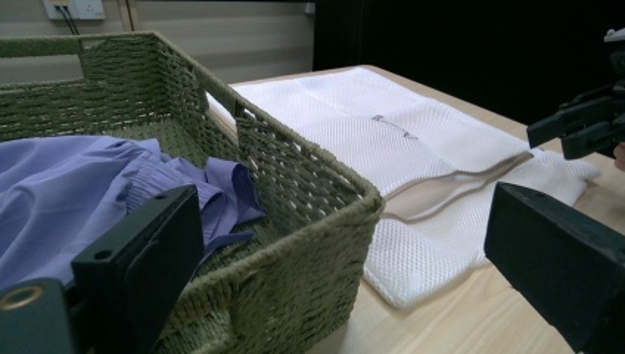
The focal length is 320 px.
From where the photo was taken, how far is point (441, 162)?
1.279 ft

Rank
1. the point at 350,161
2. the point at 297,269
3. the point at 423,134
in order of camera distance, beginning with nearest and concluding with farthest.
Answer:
the point at 297,269 < the point at 350,161 < the point at 423,134

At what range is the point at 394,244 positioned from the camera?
0.271 metres

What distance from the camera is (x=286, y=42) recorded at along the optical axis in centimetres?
174.9

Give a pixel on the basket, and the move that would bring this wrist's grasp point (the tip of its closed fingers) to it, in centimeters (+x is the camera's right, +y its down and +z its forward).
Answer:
(310,177), offset (-1.1, -0.7, 8.7)

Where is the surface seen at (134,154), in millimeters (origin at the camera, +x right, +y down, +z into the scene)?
(-112, -15, 200)

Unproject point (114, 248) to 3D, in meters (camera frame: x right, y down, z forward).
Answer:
(-0.039, 0.014, 0.062)

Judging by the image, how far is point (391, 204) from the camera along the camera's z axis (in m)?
0.326

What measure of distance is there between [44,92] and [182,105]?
0.143m

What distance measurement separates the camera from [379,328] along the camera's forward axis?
0.230 m

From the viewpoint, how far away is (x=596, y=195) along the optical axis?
15.51 inches

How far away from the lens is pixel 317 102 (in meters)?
0.546

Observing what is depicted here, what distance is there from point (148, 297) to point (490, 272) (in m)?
0.295

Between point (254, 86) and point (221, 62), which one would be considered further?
point (221, 62)

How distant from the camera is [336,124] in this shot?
0.434 m

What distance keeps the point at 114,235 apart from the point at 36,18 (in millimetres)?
1419

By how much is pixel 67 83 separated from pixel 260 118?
0.927ft

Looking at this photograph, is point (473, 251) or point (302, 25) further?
point (302, 25)
